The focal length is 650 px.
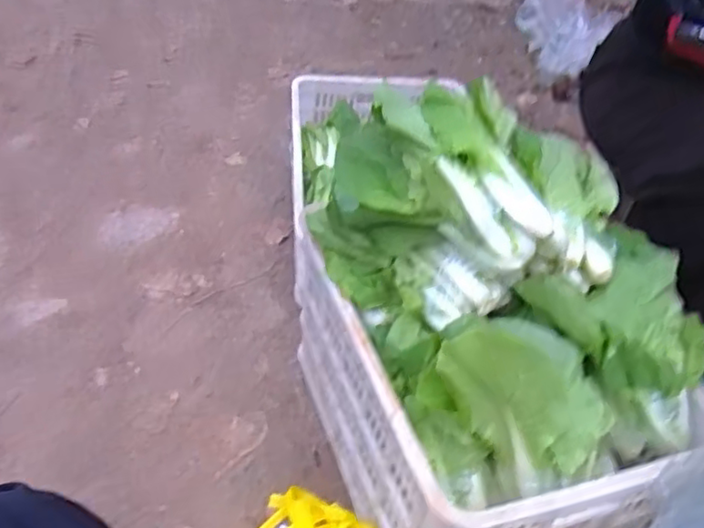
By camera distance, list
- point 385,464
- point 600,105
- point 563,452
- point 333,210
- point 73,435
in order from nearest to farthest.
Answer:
point 563,452, point 385,464, point 333,210, point 73,435, point 600,105

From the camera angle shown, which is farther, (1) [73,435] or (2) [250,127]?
(2) [250,127]

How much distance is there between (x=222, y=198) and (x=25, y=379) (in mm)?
590

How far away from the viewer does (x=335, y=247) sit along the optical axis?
848 millimetres

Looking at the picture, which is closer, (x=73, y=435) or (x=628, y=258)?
(x=628, y=258)

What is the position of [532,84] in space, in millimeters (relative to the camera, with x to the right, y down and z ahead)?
(537, -538, 2030)

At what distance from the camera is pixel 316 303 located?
956 millimetres

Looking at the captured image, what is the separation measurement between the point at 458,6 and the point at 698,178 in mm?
1767

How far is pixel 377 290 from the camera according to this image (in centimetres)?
82.5

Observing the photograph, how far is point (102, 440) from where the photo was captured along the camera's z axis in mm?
972

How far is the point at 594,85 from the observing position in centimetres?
109.3

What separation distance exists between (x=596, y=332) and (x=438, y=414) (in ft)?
0.637

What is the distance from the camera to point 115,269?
48.50 inches

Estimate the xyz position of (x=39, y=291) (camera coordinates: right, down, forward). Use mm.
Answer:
(-585, 52, 1174)

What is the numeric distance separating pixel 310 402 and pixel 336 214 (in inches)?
14.47

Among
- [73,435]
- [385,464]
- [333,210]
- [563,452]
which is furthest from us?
[73,435]

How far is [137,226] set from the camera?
130.0 cm

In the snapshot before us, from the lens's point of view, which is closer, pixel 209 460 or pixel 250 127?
pixel 209 460

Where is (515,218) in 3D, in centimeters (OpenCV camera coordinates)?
(16.9, -4.7, 69.5)

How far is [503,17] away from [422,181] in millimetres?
1896

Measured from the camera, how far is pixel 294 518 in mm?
836

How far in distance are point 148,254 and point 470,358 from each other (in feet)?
2.621

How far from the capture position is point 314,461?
0.982m
